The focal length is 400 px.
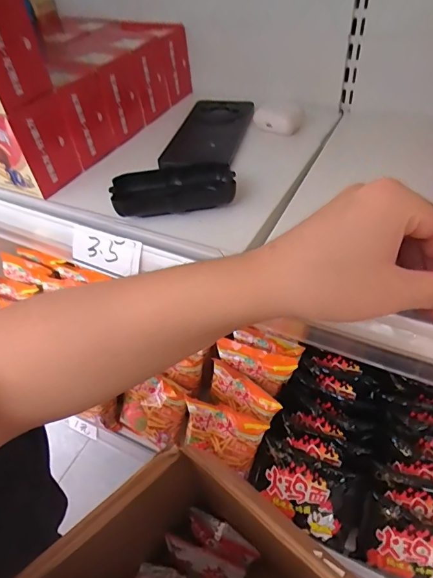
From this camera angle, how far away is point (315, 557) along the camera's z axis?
0.404 meters

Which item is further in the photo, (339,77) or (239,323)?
(339,77)

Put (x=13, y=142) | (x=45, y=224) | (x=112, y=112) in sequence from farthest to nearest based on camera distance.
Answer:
(x=112, y=112)
(x=45, y=224)
(x=13, y=142)

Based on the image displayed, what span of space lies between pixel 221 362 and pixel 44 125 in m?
0.460

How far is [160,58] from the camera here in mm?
480

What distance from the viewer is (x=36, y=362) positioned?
0.923ft

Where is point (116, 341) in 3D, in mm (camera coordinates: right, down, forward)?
(-69, 37, 276)

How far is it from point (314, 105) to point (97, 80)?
263 millimetres

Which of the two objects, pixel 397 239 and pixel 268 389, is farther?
pixel 268 389

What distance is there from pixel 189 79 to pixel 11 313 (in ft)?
1.377

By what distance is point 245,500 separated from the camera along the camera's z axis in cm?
43.2

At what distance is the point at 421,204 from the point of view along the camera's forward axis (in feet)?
0.738

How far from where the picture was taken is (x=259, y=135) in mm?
458

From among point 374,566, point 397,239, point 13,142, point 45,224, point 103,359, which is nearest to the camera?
point 397,239

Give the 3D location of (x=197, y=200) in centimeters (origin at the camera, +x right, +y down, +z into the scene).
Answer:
(-1.8, -8.2, 37.3)

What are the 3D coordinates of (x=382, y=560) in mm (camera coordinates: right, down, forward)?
(228, 372, 547)

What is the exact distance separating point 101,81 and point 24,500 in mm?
566

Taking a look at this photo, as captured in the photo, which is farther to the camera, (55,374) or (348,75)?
(348,75)

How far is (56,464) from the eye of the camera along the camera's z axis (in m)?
0.836

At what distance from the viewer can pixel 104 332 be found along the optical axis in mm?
273

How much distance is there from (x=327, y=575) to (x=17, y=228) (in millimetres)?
465

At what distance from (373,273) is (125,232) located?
22.2 cm

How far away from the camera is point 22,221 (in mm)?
407
